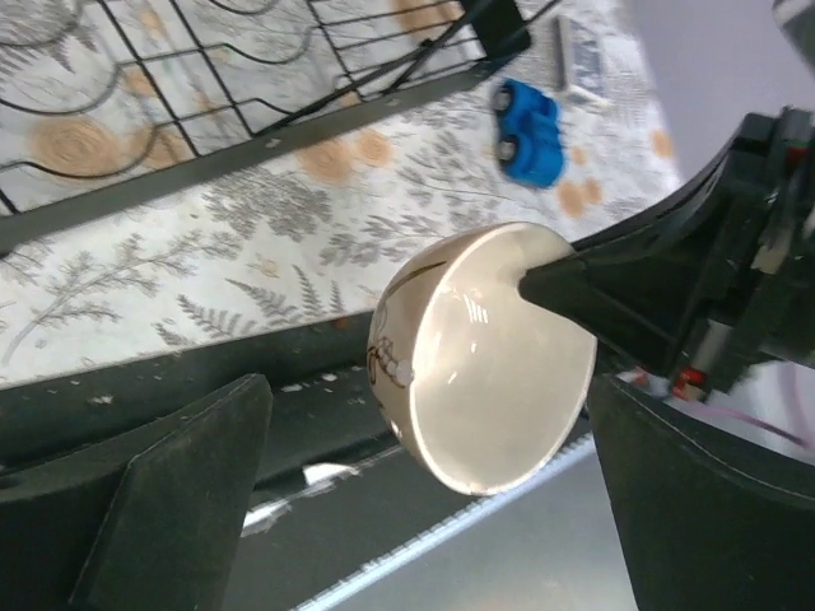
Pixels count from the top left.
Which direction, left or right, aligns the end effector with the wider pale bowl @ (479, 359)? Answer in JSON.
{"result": "right"}

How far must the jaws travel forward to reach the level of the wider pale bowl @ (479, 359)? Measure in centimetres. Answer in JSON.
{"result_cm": 8.1}

